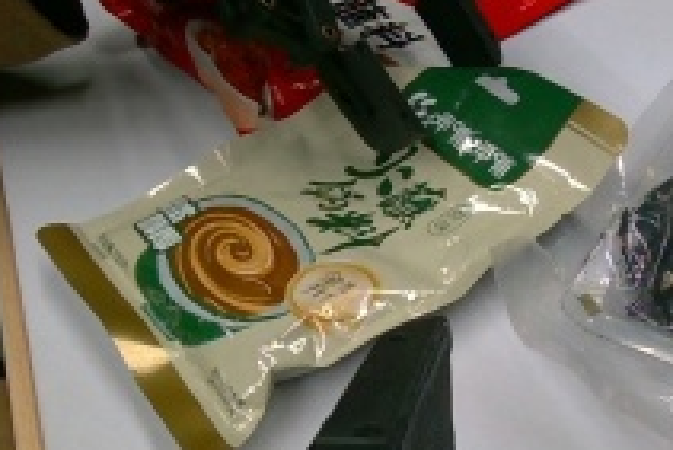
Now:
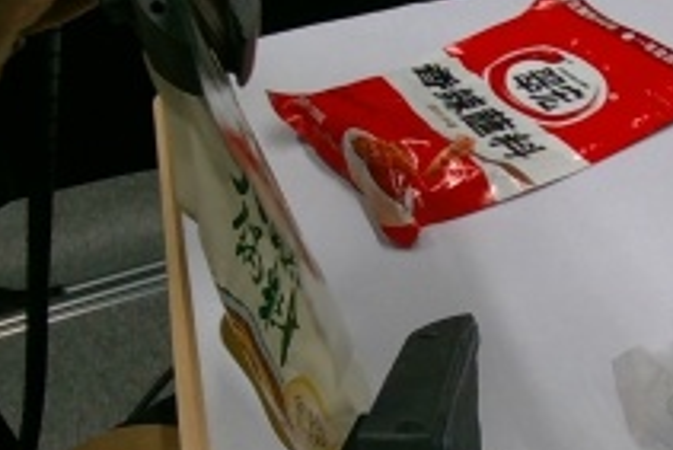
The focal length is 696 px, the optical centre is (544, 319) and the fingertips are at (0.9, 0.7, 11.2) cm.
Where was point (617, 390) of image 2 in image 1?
[501, 288]
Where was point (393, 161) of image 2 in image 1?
[245, 54]
